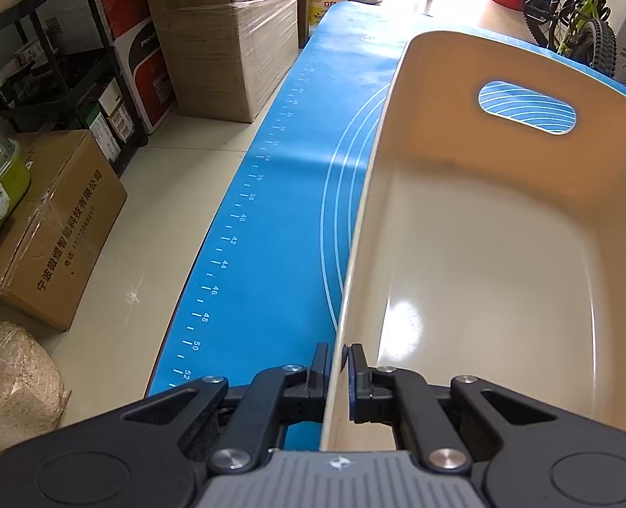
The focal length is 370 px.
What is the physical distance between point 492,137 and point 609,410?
216 mm

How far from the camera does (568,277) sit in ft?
0.740

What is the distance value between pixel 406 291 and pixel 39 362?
72.5cm

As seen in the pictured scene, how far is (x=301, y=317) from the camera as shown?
8.92 inches

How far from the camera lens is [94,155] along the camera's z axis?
27.16 inches

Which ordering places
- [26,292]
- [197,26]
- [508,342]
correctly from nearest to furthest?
[508,342] < [26,292] < [197,26]

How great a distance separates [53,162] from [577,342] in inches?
35.16

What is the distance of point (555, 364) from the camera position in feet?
0.647

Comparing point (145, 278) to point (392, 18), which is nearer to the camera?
point (392, 18)

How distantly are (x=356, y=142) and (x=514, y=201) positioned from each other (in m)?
0.139

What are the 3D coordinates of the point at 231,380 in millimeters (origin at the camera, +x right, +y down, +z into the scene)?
(-50, 75, 208)

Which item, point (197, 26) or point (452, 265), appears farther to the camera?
point (197, 26)

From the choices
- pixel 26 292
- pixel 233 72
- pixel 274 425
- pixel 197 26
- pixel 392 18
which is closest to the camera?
pixel 274 425

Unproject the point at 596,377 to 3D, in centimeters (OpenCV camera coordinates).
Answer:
(19.3, 8.5, 18.6)

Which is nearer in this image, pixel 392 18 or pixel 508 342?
pixel 508 342

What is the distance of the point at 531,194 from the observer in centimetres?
25.3

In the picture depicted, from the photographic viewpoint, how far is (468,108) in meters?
0.228

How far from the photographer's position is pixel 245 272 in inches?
9.55

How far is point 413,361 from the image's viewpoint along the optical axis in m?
0.201

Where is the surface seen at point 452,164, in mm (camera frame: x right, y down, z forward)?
(107, -70, 264)

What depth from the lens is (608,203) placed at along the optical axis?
0.218m

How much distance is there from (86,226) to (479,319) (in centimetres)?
79.2

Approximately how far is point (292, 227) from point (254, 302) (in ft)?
0.200
